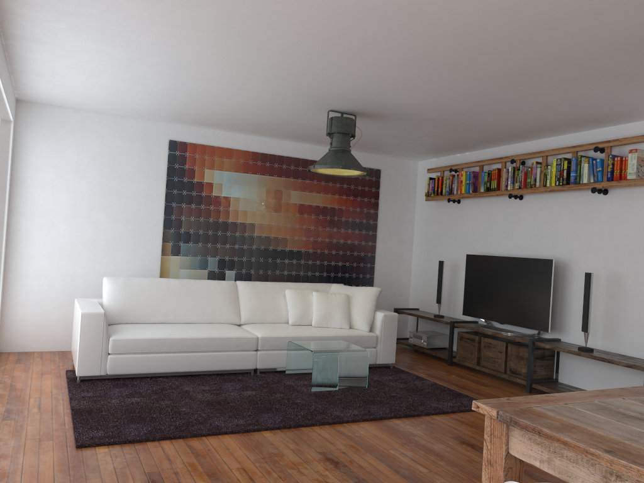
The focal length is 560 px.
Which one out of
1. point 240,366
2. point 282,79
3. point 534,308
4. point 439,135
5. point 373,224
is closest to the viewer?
point 282,79

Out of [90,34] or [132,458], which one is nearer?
[132,458]

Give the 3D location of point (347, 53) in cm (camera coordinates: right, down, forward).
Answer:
(17, -122, 361)

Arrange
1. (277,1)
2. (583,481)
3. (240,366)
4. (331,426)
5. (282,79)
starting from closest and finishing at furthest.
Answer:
(583,481) < (277,1) < (331,426) < (282,79) < (240,366)

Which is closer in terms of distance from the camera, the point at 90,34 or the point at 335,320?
the point at 90,34

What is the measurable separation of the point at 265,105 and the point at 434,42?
84.3 inches

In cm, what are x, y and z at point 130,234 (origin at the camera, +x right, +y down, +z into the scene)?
(-207, -8, 603)

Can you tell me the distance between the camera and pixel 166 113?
5713 mm

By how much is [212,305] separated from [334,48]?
300cm

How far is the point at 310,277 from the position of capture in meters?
6.98

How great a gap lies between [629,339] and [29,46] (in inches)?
206

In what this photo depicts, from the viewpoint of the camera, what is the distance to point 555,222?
5555 millimetres

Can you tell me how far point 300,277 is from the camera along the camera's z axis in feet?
22.7

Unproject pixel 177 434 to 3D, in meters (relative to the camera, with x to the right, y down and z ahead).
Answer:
(-0.91, 1.20, 3.48)

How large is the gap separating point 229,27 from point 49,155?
3.27 meters

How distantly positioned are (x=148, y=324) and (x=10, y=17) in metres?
2.83

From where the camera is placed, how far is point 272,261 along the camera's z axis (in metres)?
6.75

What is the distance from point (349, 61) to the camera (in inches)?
148

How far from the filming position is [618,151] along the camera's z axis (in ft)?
16.3

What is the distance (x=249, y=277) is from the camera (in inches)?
261

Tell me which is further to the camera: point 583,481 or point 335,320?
point 335,320

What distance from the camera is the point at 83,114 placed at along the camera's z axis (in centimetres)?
580

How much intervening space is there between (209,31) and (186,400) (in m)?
2.63
